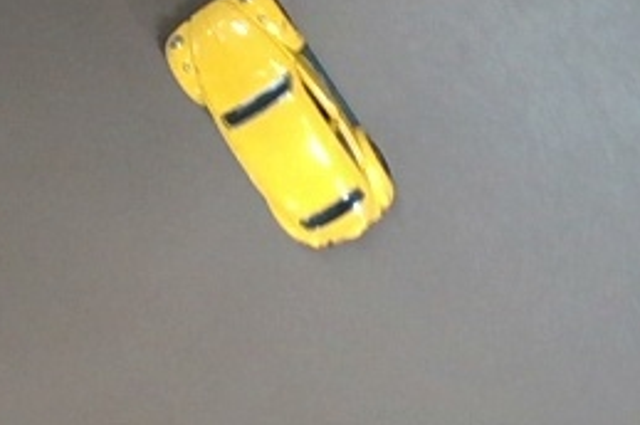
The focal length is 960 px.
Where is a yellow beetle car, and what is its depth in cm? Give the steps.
Location: (245, 65)
Edges: (203, 6), (363, 231)
Apparent size = √((363 − 203)² + (231 − 6)²) = 276 px
Actual size ≈ 10.0 cm
Distance from the camera = focal length × actual size ÷ apparent size = 960 × 10.0 ÷ 276 = 34.8 cm
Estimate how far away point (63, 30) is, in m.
0.371
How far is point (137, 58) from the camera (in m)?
0.373
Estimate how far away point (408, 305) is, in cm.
39.4
